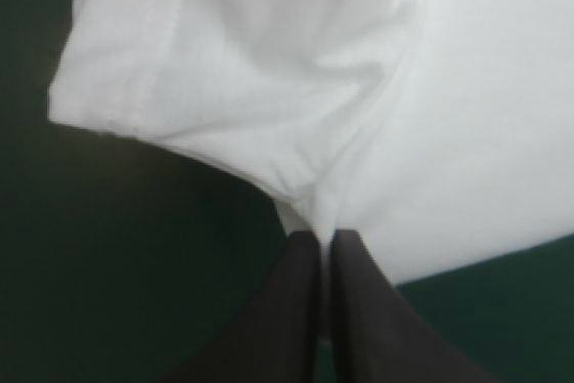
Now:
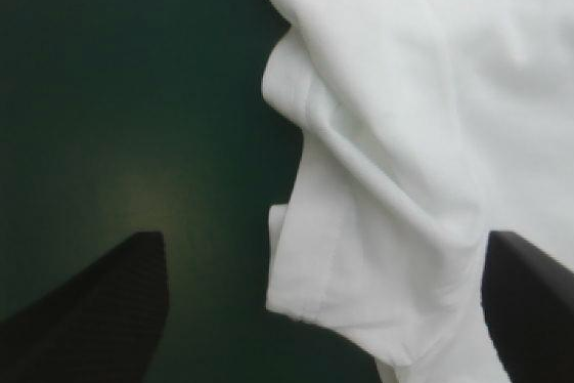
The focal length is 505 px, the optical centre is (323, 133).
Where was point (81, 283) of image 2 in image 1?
on the gripper
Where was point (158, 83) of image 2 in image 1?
out of view
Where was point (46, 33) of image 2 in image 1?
out of view
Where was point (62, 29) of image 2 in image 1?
out of view
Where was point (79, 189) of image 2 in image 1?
out of view
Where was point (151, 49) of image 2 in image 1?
out of view
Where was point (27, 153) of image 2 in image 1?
out of view
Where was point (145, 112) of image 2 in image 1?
out of view
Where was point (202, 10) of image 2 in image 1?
out of view
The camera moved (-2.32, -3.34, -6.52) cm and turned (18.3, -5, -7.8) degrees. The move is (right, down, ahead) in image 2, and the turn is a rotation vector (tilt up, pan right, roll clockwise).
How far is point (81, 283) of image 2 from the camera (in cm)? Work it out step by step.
Match in image 1: it moves with the camera, so can't triangulate
Estimated depth ≈ 9.1 cm
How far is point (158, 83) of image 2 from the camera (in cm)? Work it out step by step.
Match in image 1: out of view, so can't triangulate
Estimated depth ≈ 23.1 cm
